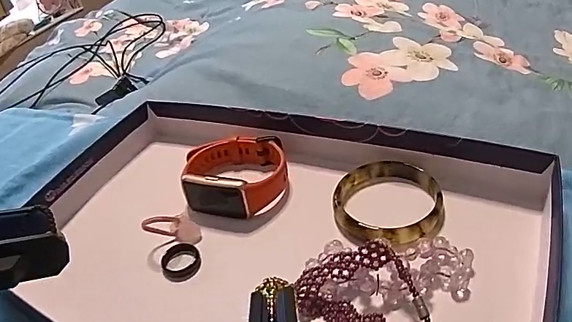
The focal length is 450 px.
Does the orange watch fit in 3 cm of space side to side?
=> No
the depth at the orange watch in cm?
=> 25.7 cm
